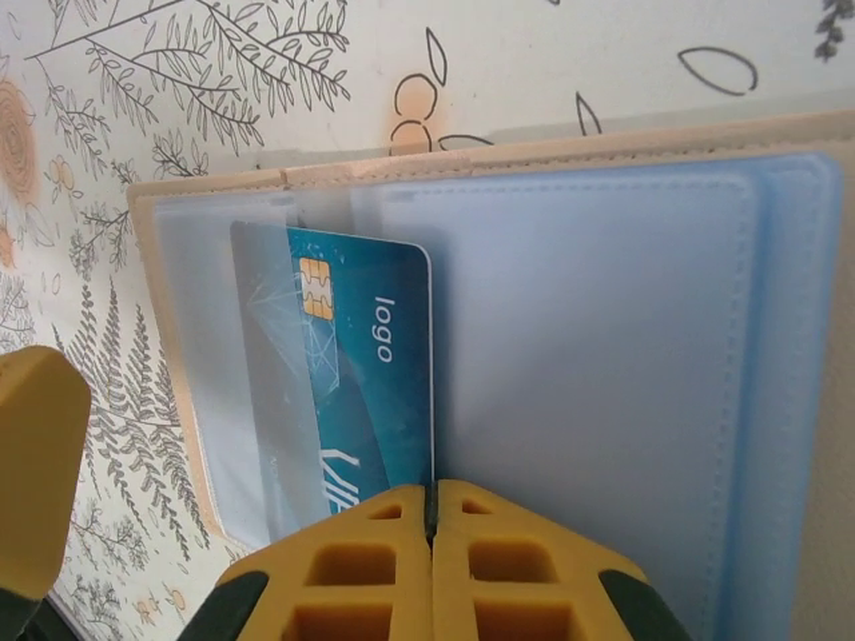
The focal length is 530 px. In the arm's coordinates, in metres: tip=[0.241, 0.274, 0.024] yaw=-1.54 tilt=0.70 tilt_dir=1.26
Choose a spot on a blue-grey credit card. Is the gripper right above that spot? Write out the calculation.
Blue-grey credit card: pixel (361, 290)
Spot straight below the gripper: (458, 491)
Offset right in the picture ≈ -0.017 m
Offset up in the picture ≈ 0.039 m
Picture right, in the arm's axes = (cos(yaw), sin(yaw)) = (cos(-1.54), sin(-1.54)) = (0.031, -1.000)
Picture up, in the arm's axes = (-sin(yaw), cos(yaw)) = (1.000, 0.031)
Move = offset right × picture right + offset up × picture up = -0.017 × (0.031, -1.000) + 0.039 × (1.000, 0.031) = (0.038, 0.018) m
New position = tip + move = (0.241, 0.274) + (0.038, 0.018) = (0.279, 0.292) m
Length of the move = √(0.038² + 0.018²) = 0.042 m
Lined up (within 0.02 m)? 0.042 ≥ 0.02, so no
